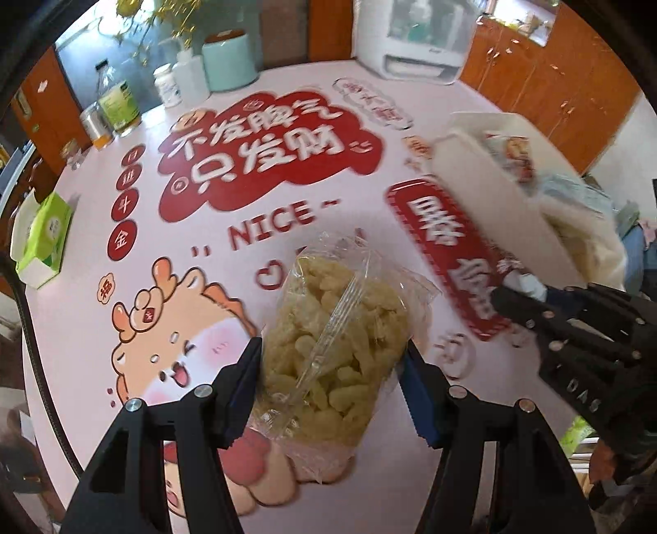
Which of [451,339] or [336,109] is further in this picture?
[336,109]

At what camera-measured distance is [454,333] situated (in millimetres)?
216

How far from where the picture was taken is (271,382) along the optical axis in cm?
8.8

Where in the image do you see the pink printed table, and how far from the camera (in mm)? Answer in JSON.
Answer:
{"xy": [136, 229], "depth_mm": 249}

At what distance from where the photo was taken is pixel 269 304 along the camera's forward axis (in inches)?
8.70

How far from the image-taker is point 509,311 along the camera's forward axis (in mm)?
117

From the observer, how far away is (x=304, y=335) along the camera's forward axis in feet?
0.300

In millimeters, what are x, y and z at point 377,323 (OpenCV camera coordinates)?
(19, 16, 91)

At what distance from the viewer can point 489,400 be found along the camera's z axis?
0.189m

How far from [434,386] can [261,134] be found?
371 millimetres

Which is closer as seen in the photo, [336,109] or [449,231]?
[449,231]

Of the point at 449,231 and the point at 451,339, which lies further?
the point at 449,231

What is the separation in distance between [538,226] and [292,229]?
253 mm

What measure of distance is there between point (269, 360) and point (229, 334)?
13.4 centimetres

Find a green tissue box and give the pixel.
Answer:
(42, 238)

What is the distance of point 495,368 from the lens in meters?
0.201

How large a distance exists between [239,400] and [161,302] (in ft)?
0.653

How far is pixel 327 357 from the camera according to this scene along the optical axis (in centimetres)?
8.6

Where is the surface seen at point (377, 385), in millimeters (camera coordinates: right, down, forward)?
(19, 40, 88)
